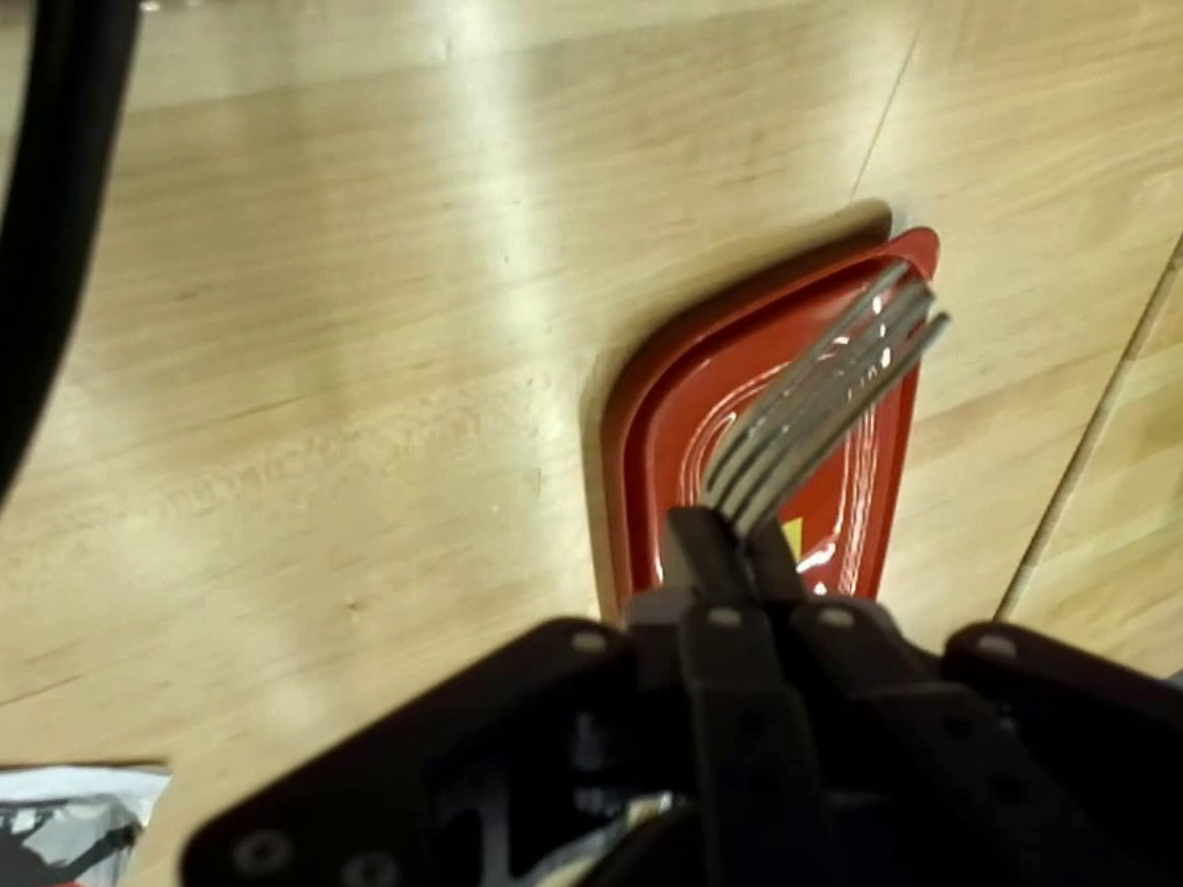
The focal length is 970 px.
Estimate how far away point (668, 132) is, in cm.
23.3
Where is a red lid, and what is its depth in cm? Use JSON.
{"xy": [708, 363], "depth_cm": 26.7}
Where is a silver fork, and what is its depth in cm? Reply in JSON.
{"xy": [867, 349], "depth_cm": 15.9}
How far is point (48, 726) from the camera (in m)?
0.25
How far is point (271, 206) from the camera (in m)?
0.20
